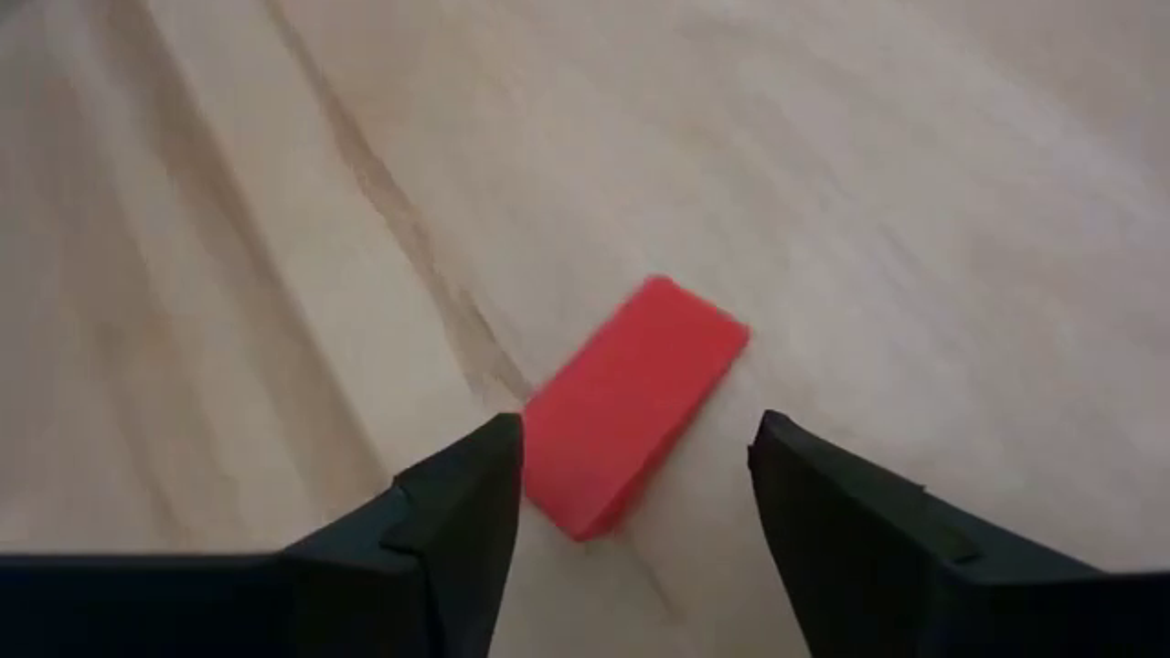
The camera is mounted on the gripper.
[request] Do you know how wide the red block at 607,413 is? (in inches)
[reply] Roughly 1.2 inches.
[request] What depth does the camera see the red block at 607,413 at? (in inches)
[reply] It's about 5.3 inches away.
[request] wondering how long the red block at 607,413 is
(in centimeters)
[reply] My estimate is 6.0 centimeters.
